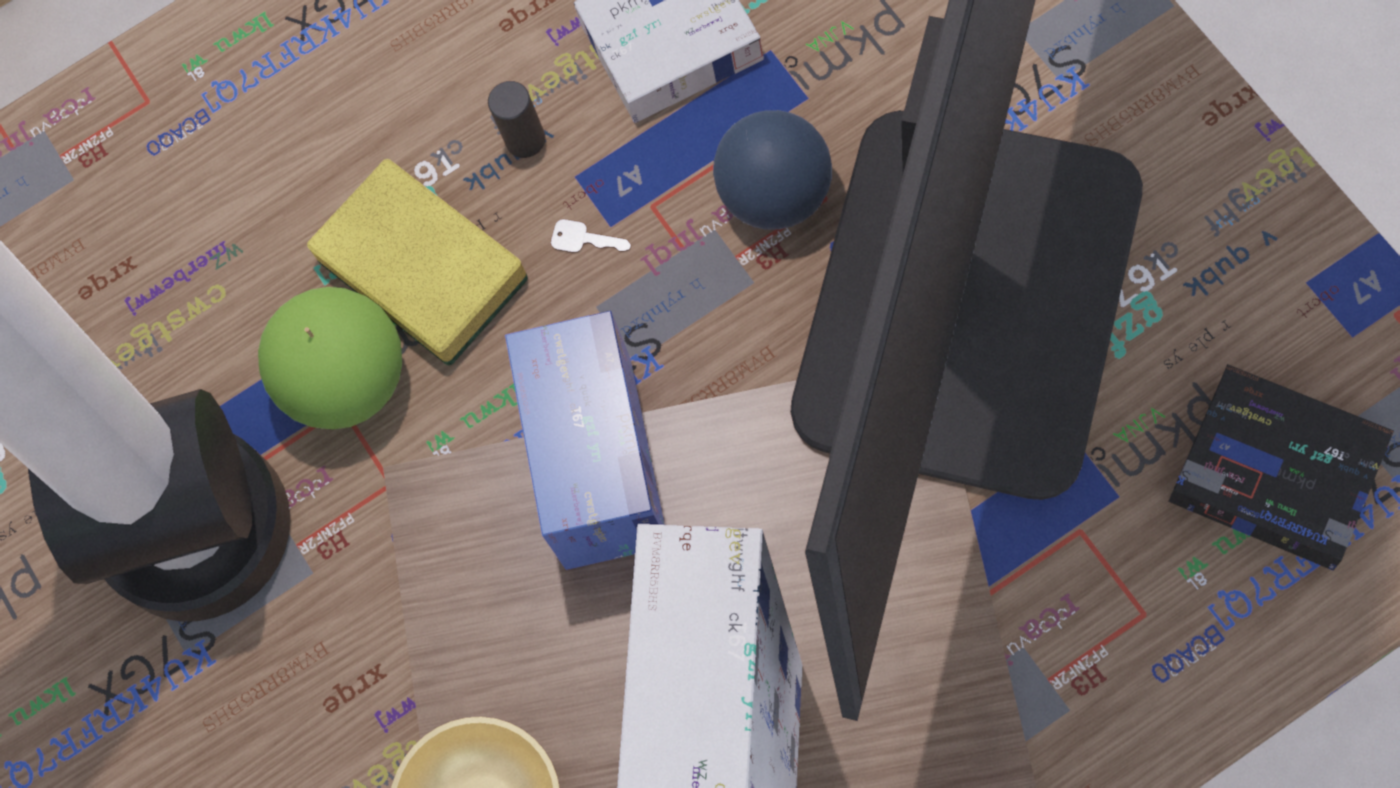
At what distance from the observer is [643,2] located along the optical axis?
1.244m

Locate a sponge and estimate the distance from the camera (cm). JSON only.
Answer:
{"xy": [418, 261], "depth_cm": 120.7}

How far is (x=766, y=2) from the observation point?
1.269 meters

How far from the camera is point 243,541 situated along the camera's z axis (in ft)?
3.785

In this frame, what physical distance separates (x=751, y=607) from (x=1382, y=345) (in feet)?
1.643

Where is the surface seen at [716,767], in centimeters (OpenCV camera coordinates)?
(0.7, 15.1, 81.9)

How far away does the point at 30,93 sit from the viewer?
1304 millimetres

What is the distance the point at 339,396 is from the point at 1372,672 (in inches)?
44.34

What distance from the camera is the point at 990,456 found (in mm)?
1147

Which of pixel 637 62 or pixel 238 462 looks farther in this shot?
pixel 637 62

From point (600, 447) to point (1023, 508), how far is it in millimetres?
245

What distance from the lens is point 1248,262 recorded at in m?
1.181

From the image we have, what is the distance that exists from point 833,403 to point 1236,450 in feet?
0.743

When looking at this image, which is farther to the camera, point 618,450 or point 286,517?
point 286,517

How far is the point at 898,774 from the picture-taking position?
3.626 feet

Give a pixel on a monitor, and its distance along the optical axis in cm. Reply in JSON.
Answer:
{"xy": [1003, 328], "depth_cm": 117.0}

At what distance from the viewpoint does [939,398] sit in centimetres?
116.1

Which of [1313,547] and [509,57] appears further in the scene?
[509,57]

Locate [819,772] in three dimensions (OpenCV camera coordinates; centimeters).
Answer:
(6.6, 20.8, 111.0)
